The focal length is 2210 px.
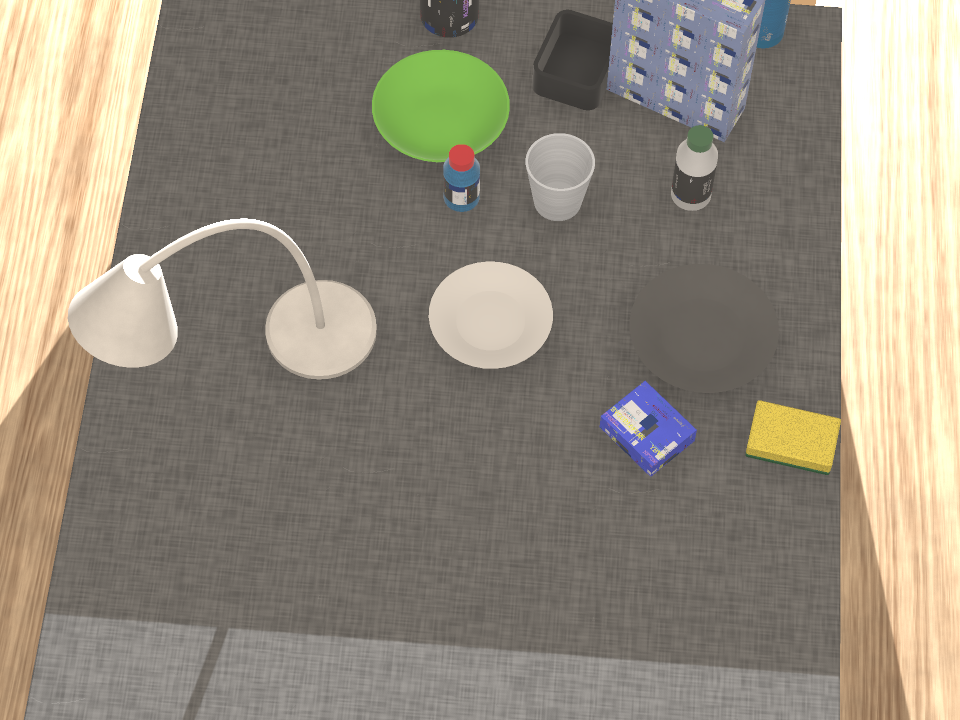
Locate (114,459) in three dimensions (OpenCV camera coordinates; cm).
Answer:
(-41.2, 11.2, 249.3)

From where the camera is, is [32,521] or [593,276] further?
[32,521]

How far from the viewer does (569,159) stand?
104.00 inches

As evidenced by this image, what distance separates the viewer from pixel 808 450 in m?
2.476

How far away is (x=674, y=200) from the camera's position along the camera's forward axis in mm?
2664

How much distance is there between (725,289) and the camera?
259.5 centimetres

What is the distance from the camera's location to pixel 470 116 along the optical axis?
107.19 inches

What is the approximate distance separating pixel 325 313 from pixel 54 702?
0.544m

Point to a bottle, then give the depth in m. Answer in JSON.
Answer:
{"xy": [694, 169], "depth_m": 2.587}

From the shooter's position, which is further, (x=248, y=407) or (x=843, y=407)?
(x=843, y=407)

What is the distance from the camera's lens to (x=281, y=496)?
8.111 feet

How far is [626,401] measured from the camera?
250.1 centimetres

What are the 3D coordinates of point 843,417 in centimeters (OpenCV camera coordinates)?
(53.5, 8.5, 325.1)

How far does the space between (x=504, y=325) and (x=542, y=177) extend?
203 millimetres

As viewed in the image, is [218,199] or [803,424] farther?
[218,199]

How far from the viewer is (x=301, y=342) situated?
2.548 m

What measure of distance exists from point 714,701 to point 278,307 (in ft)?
2.228

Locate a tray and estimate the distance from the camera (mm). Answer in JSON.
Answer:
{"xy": [574, 60], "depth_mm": 2767}

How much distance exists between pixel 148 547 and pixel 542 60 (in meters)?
0.785
